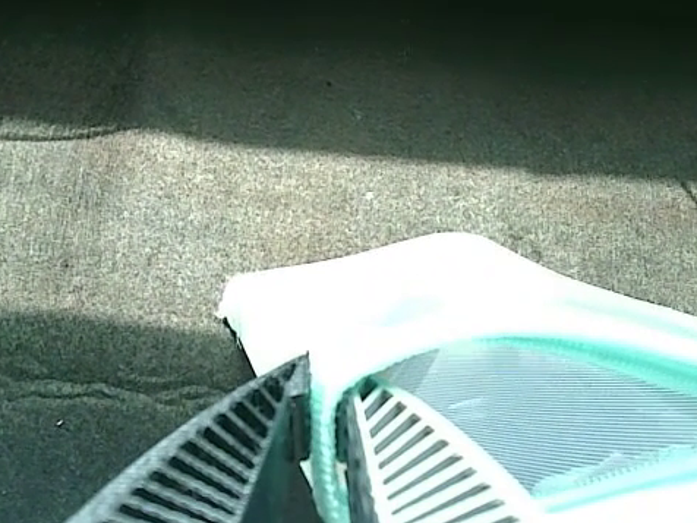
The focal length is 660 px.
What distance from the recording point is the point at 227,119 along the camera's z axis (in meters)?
0.251

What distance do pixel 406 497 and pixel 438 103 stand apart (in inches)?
7.13

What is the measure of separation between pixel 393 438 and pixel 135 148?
17.9 cm

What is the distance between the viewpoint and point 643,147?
245mm

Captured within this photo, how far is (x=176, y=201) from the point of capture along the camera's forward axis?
24.7 cm

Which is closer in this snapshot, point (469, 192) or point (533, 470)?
point (533, 470)

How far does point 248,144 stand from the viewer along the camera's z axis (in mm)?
249

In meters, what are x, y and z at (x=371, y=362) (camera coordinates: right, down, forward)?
(0.004, 0.020, 0.129)

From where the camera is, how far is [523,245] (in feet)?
0.791

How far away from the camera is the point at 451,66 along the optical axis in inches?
9.87

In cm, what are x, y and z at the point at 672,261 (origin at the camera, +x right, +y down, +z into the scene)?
(11.9, 0.0, 24.0)

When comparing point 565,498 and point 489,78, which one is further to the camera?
point 489,78

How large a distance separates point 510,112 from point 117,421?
0.595ft

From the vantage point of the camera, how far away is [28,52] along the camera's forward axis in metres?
0.260

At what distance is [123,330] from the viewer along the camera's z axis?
0.241 meters

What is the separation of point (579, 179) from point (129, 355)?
175mm
